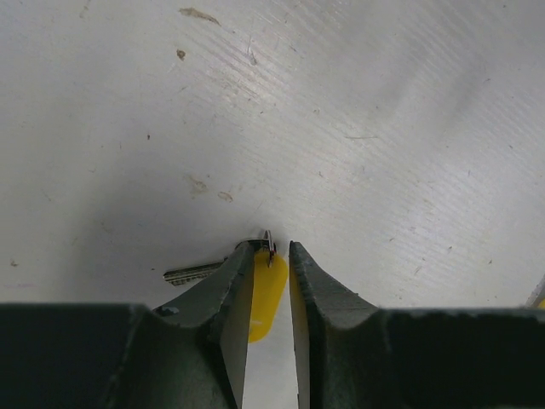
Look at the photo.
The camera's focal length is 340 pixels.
Input: ok so point 395,156 and point 100,45, which one is further away from the camera in this shot
Output: Point 395,156.
Input: Who is nearer to the camera, point 411,367 or point 366,19?
Output: Point 411,367.
Input: I want the one farther from the camera, point 312,317 or point 41,126.
Output: Point 41,126.
Input: Let me know the depth of point 419,232. Give it in centimetres.
Output: 17 centimeters.
